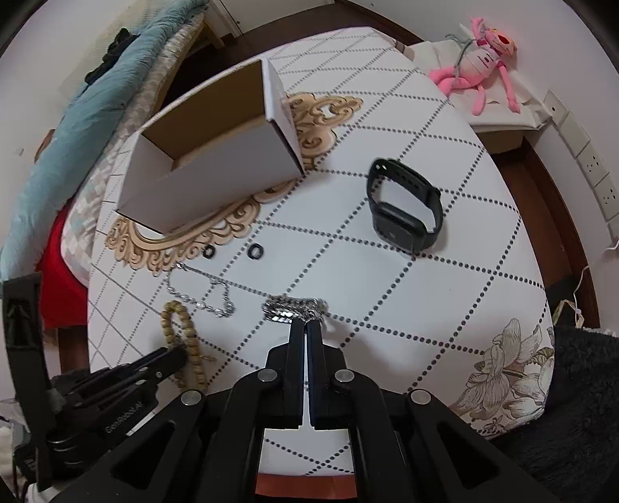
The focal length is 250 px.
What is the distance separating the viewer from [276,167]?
190mm

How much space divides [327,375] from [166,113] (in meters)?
0.29

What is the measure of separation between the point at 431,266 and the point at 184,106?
287mm

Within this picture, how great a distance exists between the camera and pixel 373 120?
207 mm

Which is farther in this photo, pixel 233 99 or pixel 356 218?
pixel 233 99

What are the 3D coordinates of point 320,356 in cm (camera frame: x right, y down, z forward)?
(0.5, 4.1, 9.1)

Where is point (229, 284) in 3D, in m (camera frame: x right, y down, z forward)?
(-0.068, 0.028, 0.198)

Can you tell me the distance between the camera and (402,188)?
17.9cm

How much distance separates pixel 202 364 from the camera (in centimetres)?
18.4

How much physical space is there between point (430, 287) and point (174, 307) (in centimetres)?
22.3

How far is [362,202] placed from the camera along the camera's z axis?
0.18m

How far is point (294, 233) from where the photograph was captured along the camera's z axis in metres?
0.19

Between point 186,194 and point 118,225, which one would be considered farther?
point 118,225

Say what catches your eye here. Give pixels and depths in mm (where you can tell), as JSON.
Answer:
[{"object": "black smartwatch", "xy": [404, 216], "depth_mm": 138}, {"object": "open cardboard box", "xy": [215, 148], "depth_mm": 155}, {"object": "blue blanket", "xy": [80, 112]}, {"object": "pink plush toy", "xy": [482, 49]}, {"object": "white patterned table", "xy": [446, 304], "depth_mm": 145}, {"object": "thick silver chain bracelet", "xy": [285, 308]}]

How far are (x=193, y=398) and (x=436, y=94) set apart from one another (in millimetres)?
307

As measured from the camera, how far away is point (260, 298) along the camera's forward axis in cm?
18.6

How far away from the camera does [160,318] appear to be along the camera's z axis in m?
0.21
